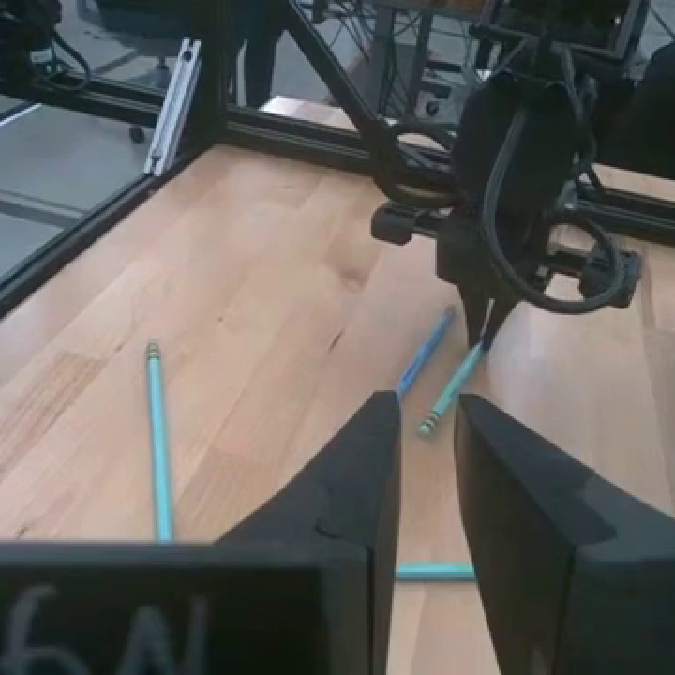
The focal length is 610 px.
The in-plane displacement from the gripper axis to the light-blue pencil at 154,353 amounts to 6.3 inches left and 4.1 inches down.
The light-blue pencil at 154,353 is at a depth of 16.4 inches.
